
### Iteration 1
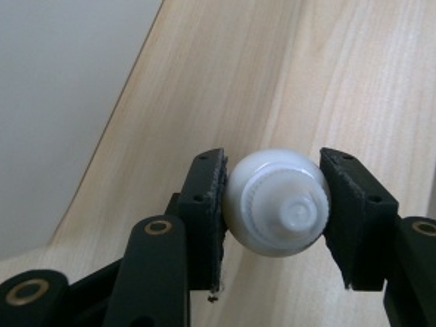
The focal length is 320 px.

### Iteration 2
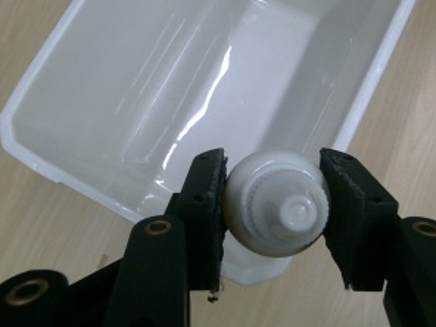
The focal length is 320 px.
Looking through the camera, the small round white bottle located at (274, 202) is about 8.1 cm away.

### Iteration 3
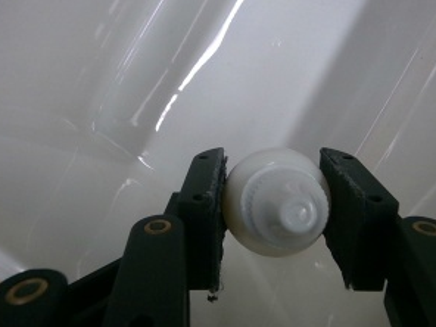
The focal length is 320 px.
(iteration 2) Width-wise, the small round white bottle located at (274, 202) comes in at 2.8 cm.
